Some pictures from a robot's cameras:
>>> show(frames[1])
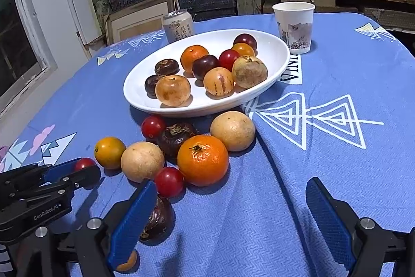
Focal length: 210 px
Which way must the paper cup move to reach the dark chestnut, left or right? left
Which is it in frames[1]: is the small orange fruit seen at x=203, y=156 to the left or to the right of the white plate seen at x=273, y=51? left
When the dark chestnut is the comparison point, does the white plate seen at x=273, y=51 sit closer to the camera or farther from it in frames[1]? farther
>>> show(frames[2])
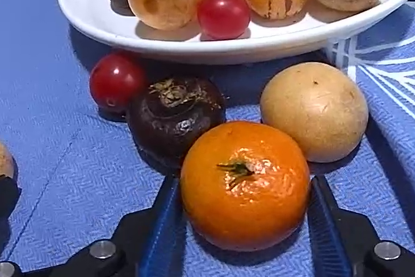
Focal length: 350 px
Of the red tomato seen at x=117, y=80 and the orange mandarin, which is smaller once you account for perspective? the red tomato
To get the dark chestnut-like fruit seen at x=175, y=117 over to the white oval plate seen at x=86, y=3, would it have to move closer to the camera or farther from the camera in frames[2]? farther
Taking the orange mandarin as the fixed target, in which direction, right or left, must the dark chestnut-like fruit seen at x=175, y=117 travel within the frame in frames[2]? right
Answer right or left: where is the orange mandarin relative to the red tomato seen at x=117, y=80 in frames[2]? right
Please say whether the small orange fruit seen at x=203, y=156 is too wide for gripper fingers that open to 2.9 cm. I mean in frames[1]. yes
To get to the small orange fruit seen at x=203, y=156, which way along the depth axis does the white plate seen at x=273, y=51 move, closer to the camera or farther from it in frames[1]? closer
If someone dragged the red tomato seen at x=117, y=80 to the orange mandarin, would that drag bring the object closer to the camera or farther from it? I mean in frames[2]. closer
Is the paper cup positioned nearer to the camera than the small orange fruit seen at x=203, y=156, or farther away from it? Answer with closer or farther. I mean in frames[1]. farther
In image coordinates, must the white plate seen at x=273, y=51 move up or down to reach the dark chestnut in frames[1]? down
